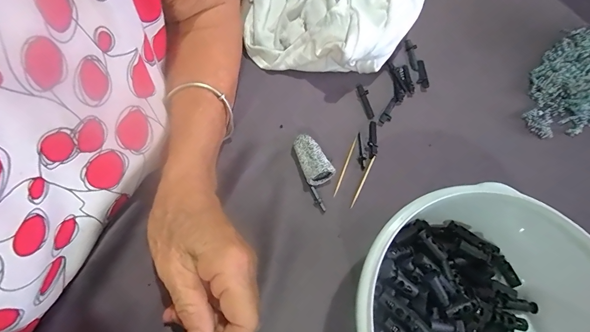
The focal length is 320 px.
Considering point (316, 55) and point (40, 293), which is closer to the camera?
point (40, 293)

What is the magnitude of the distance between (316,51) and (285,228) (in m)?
0.17

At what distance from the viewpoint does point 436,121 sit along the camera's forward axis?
0.32 m

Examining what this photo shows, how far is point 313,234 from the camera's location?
272 millimetres

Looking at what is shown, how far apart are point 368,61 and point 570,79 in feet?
0.66

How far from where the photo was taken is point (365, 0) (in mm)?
304

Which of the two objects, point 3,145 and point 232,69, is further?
point 232,69

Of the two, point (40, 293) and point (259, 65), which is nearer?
point (40, 293)

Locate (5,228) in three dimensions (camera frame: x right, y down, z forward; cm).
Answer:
(-15.1, 3.3, 16.9)

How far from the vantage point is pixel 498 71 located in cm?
34.7

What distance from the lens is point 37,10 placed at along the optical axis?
14.7 centimetres

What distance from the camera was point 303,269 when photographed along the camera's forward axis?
0.26m

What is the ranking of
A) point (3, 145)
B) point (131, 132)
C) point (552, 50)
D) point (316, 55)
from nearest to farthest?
point (3, 145), point (131, 132), point (316, 55), point (552, 50)

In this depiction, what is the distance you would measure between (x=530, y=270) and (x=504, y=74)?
20.4cm

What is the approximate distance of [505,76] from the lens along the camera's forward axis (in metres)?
0.34

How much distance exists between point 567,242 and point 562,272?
35 mm

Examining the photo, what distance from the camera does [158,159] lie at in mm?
255

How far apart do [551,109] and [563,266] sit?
166 mm

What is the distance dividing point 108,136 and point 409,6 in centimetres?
28.6

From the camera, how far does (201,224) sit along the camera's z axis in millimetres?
209

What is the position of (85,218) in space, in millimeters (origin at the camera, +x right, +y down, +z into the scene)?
(-144, 36, 222)

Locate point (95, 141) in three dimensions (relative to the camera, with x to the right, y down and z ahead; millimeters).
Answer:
(-124, -15, 201)

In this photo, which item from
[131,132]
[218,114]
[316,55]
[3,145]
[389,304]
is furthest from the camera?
[316,55]
